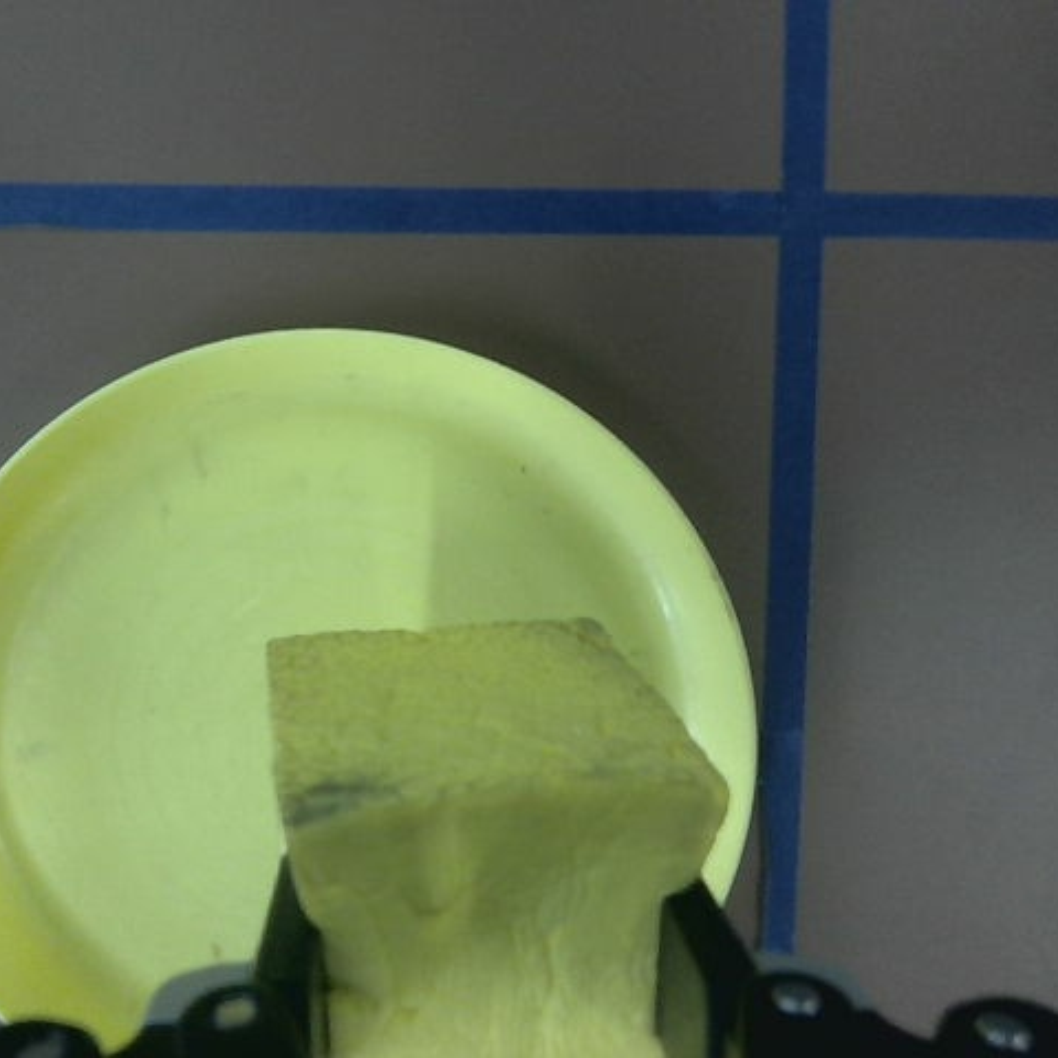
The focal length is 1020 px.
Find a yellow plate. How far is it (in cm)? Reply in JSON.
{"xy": [261, 486], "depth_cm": 22.8}
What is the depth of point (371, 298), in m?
0.228
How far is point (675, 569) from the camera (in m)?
0.224
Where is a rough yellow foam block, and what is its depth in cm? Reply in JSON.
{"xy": [497, 799], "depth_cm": 13.0}
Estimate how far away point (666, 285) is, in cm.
23.1
